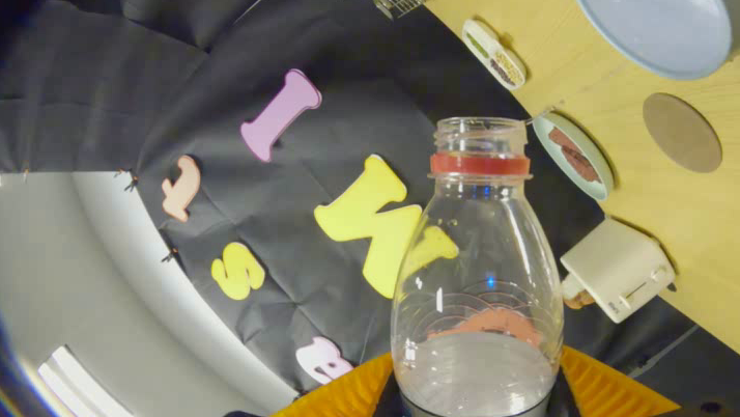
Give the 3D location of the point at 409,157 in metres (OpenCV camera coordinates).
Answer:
(0.094, -0.144, 0.820)

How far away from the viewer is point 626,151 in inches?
14.66

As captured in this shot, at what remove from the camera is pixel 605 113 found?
347 mm

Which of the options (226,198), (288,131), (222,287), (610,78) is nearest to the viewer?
(610,78)

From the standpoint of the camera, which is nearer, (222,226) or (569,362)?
(569,362)

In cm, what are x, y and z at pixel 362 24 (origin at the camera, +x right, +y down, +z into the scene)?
(-5.9, -55.5, 78.7)

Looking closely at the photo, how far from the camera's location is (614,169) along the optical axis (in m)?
0.473

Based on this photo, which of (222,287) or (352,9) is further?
(222,287)

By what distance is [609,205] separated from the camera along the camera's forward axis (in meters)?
0.620

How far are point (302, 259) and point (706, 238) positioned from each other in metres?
1.005

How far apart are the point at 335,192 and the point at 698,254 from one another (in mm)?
850

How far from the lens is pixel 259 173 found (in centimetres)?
102.2

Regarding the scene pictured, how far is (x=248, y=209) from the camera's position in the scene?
1072 mm

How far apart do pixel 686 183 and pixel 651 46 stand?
293 mm

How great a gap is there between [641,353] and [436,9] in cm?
126.7

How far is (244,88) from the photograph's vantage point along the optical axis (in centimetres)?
96.1

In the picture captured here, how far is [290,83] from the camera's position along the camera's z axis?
0.904m

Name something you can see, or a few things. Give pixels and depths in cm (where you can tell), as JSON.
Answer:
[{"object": "uncapped bottle", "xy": [476, 315], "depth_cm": 8.7}, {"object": "coaster", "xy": [682, 133], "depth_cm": 20.5}, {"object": "cup", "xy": [669, 0]}]
